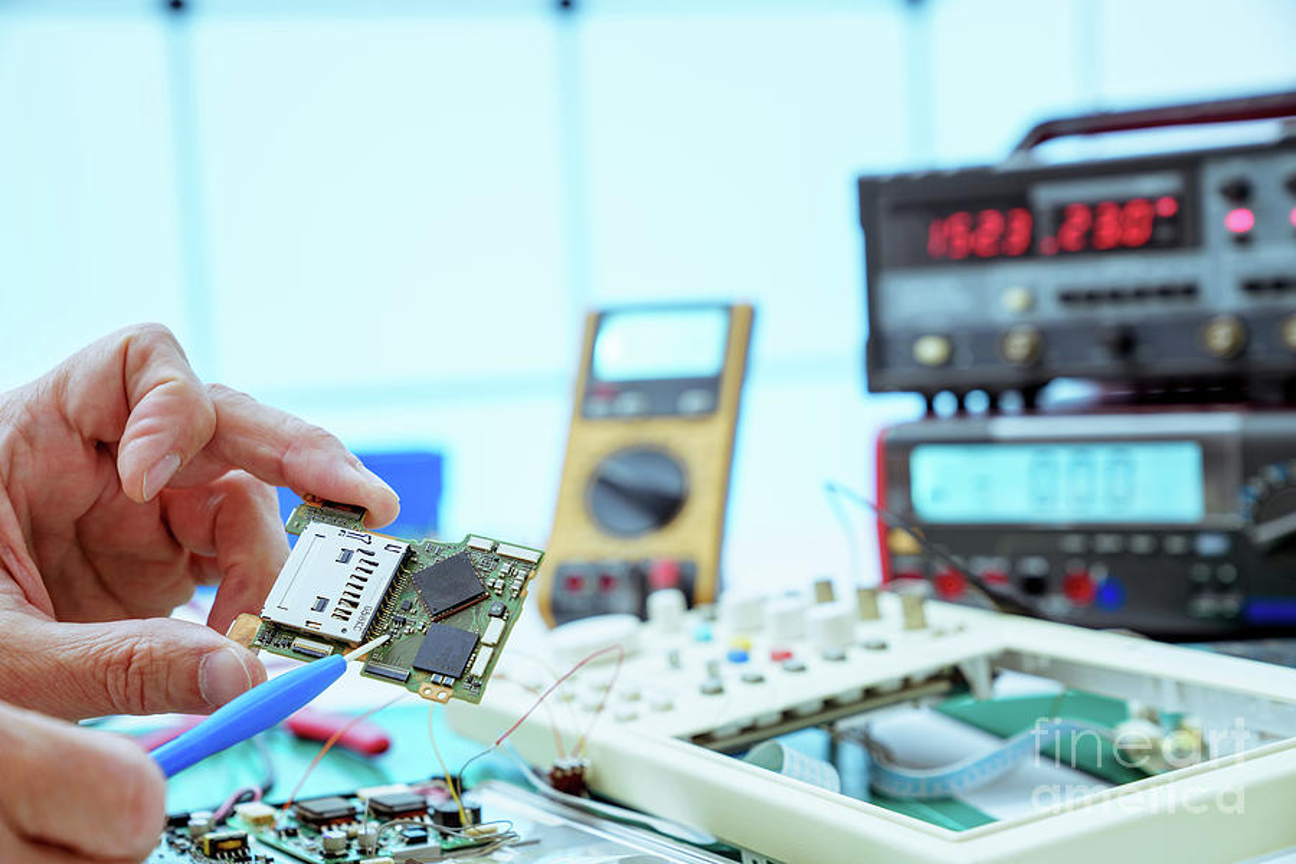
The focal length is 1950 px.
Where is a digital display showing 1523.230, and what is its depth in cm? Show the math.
Location: (1034, 229)
Edges: (887, 244), (1181, 221)
Apparent span = √((1181 - 887)² + (244 - 221)²) = 295 px
Real span ≈ 13.3 cm
Distance from the camera = focal length × real span / apparent span = 1950 × 13.3 / 295 = 87.9 cm
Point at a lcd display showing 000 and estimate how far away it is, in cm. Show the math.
Location: (1059, 481)
Edges: (909, 481), (1203, 481)
Apparent span = 1203 - 909 = 294 px
Real span ≈ 12.7 cm
Distance from the camera = focal length × real span / apparent span = 1950 × 12.7 / 294 = 84.2 cm
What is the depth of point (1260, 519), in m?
0.811
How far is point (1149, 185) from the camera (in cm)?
85.9
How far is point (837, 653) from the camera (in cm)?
67.8
